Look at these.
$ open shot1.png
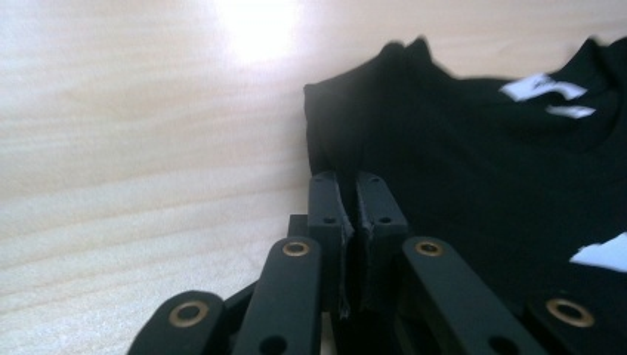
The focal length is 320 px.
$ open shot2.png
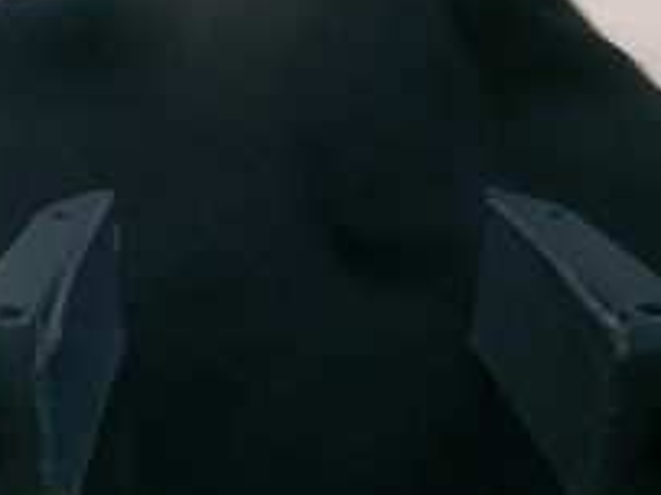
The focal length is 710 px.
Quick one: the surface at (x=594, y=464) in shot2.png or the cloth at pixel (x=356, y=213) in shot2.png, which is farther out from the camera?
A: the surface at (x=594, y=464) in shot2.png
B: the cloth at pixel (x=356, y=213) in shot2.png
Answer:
B
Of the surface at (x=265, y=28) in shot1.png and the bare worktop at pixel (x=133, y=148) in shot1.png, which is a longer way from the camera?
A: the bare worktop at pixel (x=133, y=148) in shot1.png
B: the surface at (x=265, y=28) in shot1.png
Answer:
B
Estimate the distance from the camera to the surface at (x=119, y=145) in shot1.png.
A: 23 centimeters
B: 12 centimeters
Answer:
B
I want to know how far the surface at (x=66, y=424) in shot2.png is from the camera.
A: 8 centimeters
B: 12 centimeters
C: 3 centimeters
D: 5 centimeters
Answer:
A
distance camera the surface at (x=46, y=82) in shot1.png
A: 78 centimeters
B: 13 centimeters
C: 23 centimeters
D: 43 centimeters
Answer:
B
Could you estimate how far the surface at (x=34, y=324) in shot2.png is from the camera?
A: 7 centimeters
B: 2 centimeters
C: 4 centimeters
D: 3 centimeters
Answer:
A
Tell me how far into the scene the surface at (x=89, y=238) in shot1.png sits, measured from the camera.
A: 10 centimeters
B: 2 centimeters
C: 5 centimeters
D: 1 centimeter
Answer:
A
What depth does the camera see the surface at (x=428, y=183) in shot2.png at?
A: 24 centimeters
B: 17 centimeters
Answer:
B
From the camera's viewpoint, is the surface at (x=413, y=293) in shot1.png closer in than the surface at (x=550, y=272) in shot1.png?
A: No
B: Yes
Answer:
B
